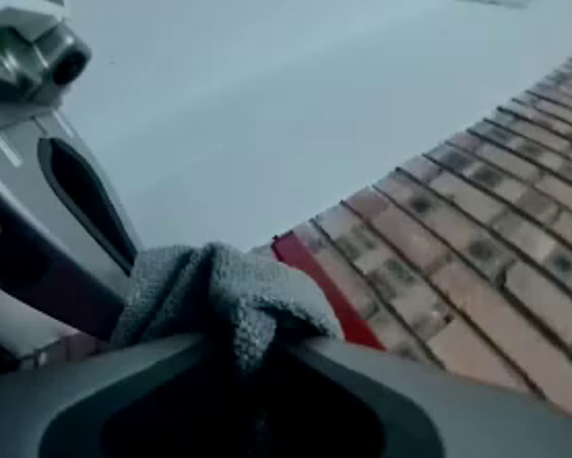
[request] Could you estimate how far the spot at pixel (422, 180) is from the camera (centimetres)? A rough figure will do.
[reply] roughly 49 cm
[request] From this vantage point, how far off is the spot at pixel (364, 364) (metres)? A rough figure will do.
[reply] roughly 0.08 m
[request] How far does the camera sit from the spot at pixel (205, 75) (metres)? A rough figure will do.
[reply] roughly 0.44 m
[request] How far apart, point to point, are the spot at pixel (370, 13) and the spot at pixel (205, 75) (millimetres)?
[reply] roughly 332 mm
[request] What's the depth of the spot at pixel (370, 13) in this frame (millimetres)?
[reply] roughly 489 mm
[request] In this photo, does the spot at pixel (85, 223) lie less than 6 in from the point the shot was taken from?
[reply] yes
